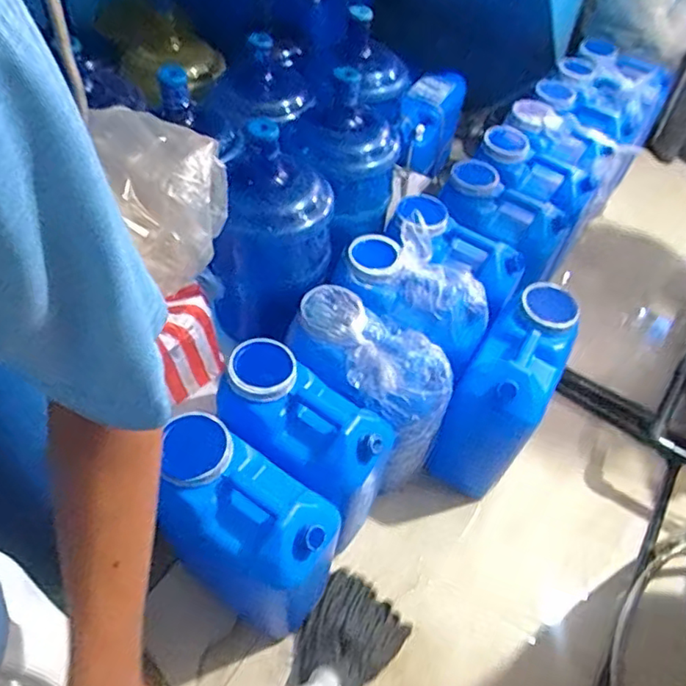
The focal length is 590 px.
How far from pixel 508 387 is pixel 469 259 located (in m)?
0.366

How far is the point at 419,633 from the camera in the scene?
124.8 centimetres

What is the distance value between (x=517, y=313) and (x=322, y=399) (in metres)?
0.497

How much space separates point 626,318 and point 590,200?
0.718m

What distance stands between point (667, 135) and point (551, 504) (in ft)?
6.055

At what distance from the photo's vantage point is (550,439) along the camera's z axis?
156.3 centimetres

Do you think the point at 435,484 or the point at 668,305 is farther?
the point at 668,305

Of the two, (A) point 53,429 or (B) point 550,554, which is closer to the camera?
(A) point 53,429

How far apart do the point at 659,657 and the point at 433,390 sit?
893 millimetres

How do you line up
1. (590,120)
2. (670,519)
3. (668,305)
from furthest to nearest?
(668,305)
(590,120)
(670,519)

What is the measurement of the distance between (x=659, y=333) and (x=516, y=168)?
3.122ft

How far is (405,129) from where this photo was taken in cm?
180.5

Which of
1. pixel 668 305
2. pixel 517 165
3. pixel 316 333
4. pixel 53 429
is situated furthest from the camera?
pixel 668 305

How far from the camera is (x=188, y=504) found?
95.1 centimetres

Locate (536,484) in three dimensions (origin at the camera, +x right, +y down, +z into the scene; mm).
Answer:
(491, 359, 1498)

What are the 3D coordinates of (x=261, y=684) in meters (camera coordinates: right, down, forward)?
(-0.165, 0.696, 1.202)

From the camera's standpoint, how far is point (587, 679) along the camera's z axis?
126.4 centimetres

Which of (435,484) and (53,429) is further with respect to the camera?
(435,484)

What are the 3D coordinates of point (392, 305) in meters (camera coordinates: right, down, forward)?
(0.108, -0.081, 1.290)

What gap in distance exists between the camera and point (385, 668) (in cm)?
120.4

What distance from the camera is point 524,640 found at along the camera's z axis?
129.2cm

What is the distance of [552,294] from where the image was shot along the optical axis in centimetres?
129.6

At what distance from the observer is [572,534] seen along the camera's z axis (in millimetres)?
1438
